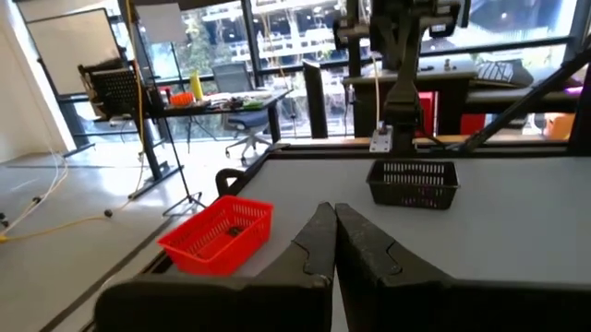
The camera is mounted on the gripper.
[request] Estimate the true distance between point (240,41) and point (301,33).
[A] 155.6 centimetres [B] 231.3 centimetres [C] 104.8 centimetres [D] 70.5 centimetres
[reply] [D]
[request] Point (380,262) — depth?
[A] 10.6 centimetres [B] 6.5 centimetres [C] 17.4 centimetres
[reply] [B]
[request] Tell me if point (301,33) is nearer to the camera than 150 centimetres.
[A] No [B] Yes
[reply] [A]
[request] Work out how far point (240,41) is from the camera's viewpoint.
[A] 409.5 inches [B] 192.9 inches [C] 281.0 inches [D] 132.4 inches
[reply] [D]
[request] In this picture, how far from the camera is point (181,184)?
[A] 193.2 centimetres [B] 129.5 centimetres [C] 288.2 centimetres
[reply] [C]
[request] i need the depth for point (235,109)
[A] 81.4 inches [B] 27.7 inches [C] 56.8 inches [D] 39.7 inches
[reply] [A]
